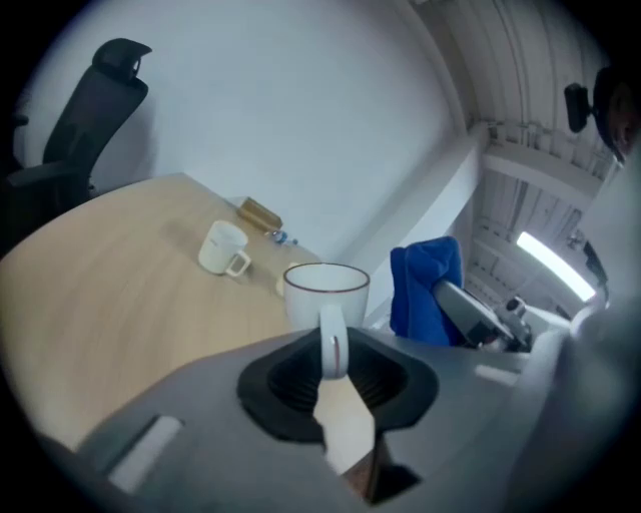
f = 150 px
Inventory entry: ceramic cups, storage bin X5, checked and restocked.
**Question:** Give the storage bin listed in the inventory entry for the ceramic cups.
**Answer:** Bin X5

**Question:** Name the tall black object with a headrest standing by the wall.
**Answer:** An office chair

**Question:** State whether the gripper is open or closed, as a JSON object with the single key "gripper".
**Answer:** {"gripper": "closed"}

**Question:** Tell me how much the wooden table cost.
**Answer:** The photo can't show what the table cost, so I can't tell.

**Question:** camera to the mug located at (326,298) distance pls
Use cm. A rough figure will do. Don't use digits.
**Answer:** Ten centimetres.

